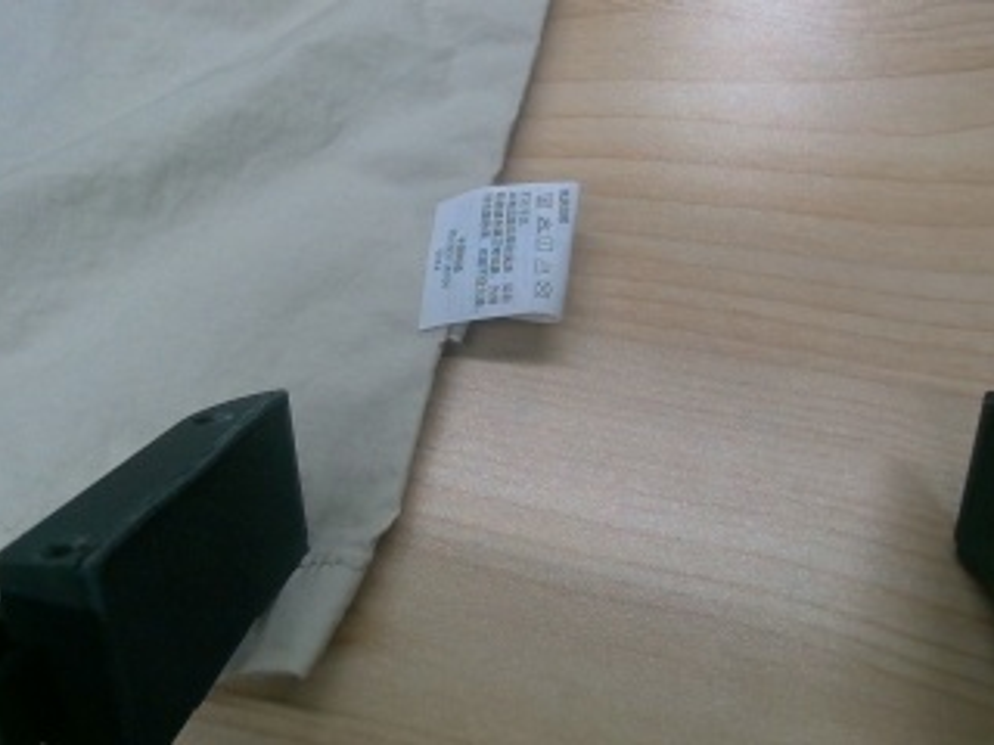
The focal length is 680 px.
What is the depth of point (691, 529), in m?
0.10
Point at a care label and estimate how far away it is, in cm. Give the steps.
Position in the image: (498, 256)
Opposite edges: (430, 259), (569, 259)
Size in the image = 569 - 430 = 139 px
Actual size ≈ 2.5 cm
Distance from the camera = focal length · actual size / size in the image = 680 · 2.5 / 139 = 12.2 cm
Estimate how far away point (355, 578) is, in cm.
10.1
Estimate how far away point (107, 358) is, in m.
0.11
